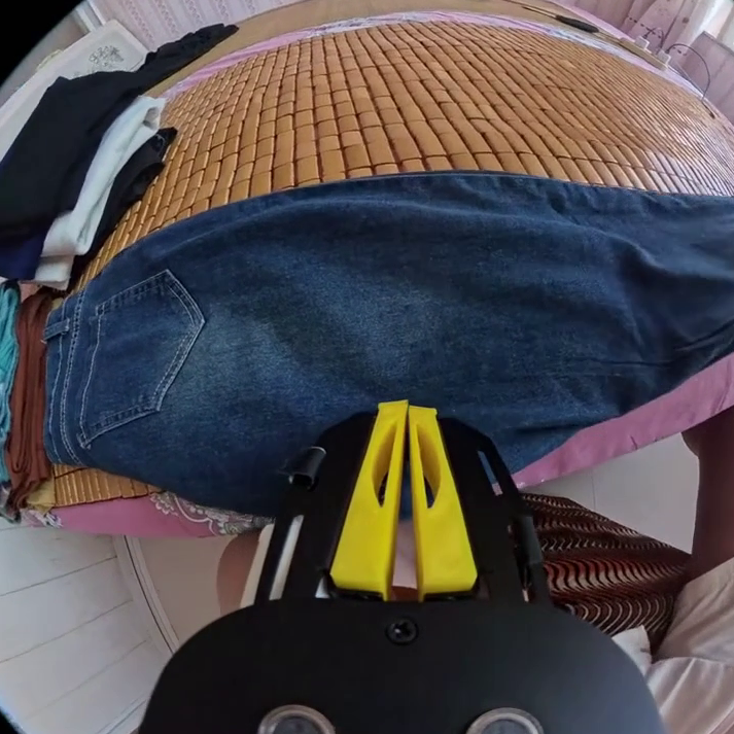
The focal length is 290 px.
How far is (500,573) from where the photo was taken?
0.051 m

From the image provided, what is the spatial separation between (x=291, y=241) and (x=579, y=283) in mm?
196

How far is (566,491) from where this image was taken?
57.9cm

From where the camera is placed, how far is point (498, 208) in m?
0.183

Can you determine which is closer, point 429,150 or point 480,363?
point 480,363

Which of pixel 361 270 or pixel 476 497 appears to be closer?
pixel 476 497

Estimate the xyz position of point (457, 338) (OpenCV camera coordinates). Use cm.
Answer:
(5.4, -1.8, 16.8)

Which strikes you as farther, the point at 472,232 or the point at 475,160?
the point at 475,160

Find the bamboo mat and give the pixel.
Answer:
[410,94]

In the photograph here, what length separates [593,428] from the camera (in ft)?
0.553

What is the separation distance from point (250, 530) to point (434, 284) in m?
0.238

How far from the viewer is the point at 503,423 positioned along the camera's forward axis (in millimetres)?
156

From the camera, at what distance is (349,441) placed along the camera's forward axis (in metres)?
0.098

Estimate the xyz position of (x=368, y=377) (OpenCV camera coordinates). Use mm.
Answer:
(0, 6, 169)

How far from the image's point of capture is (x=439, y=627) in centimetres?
3.9

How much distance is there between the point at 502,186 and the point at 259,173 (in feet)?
0.768

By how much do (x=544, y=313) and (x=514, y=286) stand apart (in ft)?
0.086

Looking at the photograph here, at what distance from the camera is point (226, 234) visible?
0.197 m
